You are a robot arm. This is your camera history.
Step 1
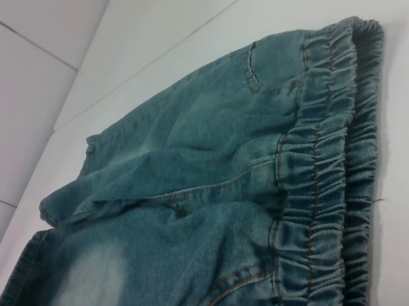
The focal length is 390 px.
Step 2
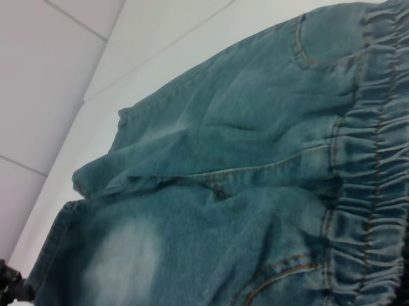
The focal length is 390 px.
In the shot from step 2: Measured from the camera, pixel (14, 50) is 35.1 in away.
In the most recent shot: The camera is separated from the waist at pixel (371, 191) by 8.7 in.
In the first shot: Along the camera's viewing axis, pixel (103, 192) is 16.9 in out.
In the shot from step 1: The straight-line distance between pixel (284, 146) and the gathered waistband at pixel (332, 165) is 1.5 in.
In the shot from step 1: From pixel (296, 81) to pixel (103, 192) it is 9.8 in.
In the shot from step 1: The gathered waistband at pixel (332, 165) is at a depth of 9.4 in.
